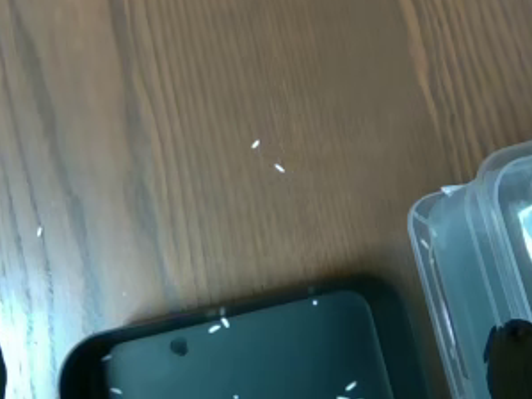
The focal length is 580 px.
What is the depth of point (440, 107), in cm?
37.6
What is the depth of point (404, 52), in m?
0.383
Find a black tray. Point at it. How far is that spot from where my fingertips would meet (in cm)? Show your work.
Where the fingertips would meet: at (235, 355), depth ≈ 9.5 cm
Black tray: at (207, 389), depth ≈ 32.7 cm
Ahead = object depth - fingertip depth = 32.7 - 9.5 = 23.2 cm
Right of the fingertips ≈ -1.8 cm
Down from the fingertips ≈ 10.1 cm
Straight-line distance = √(ahead² + right² + down²) = √(23.2² + (-1.8)² + 10.1²) = 25.4 cm
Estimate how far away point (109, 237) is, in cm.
34.3
